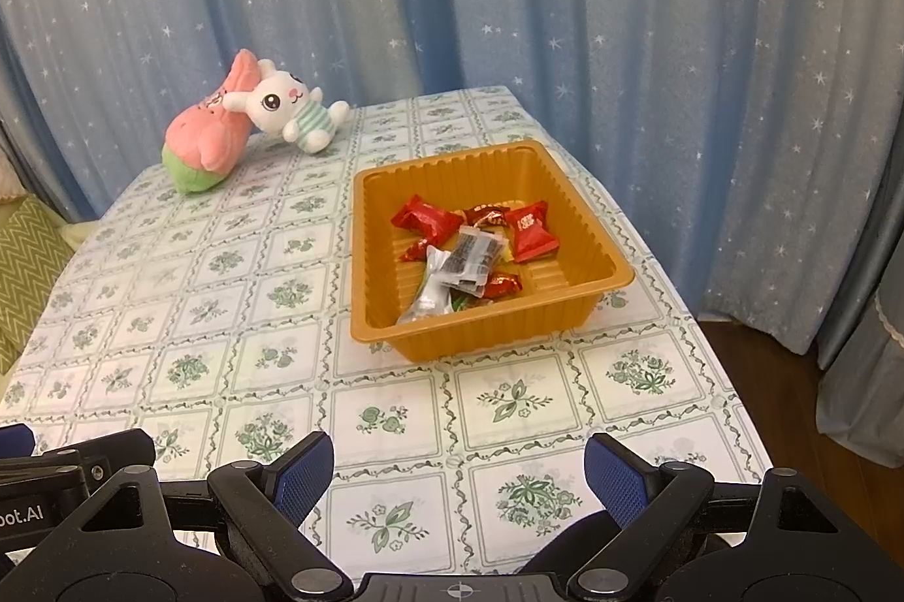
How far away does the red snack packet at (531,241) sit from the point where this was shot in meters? 0.469
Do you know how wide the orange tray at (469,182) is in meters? 0.213
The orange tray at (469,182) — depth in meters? 0.542
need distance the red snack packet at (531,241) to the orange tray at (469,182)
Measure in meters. 0.123
